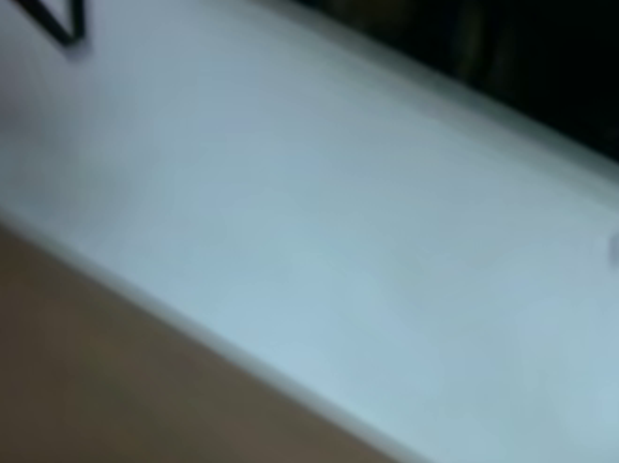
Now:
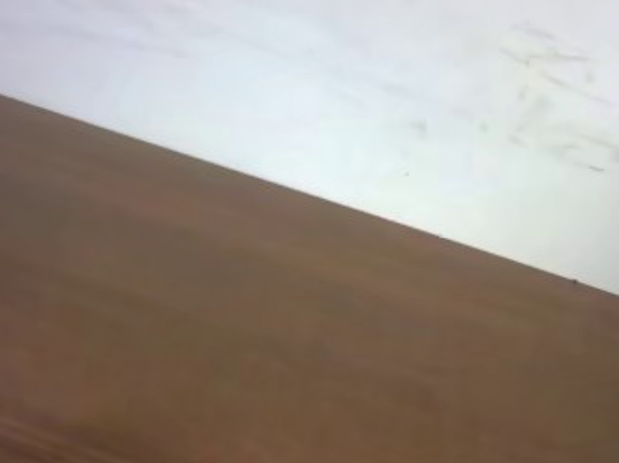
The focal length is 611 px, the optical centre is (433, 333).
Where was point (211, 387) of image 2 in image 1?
out of view
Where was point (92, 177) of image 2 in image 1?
[187, 386]
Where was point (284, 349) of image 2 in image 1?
out of view
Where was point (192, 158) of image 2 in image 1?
[267, 369]
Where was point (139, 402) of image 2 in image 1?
out of view
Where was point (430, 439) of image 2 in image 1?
out of view
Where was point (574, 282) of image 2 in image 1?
out of view
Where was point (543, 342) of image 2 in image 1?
out of view
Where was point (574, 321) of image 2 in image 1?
out of view
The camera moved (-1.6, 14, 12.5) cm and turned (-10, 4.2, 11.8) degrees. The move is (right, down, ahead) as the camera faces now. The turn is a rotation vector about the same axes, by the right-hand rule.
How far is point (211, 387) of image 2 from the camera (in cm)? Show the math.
Same point in image 1: out of view, so can't triangulate
Depth by eye ≈ 35.4 cm
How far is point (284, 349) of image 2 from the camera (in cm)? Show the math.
Same point in image 1: out of view, so can't triangulate
Depth by eye ≈ 40.2 cm
